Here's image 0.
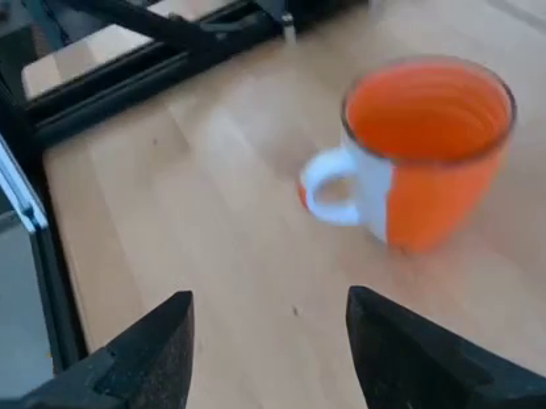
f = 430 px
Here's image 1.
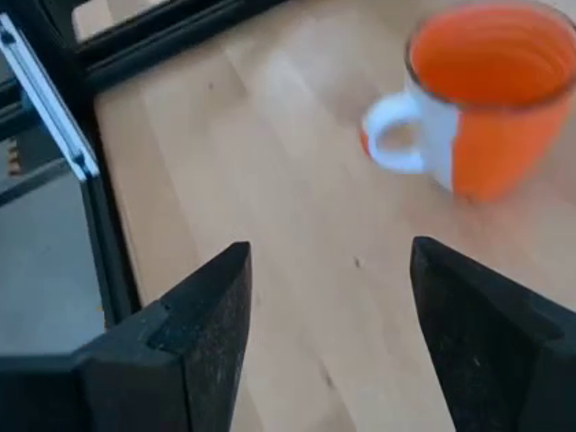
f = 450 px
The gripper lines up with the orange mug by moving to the right.
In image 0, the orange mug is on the right.
